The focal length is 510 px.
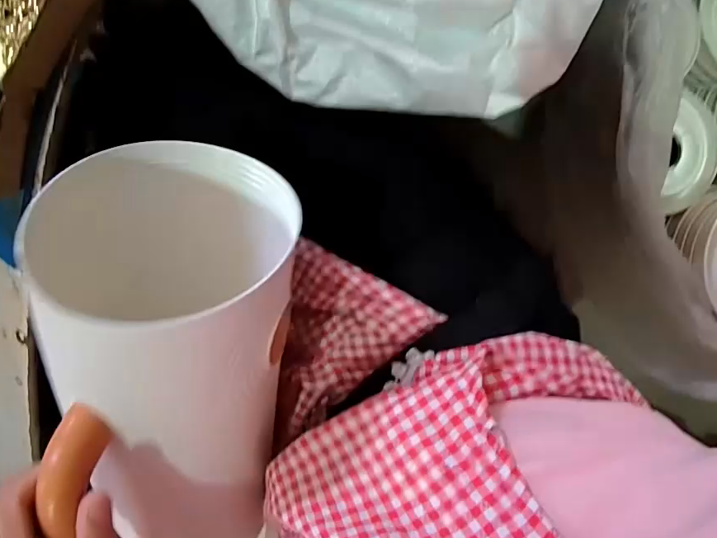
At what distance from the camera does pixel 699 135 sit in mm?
540

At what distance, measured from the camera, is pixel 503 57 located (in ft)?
1.275

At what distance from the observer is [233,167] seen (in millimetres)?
298

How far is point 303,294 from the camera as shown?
1.287 feet

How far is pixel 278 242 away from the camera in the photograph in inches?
11.27

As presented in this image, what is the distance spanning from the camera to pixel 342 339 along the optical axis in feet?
1.231
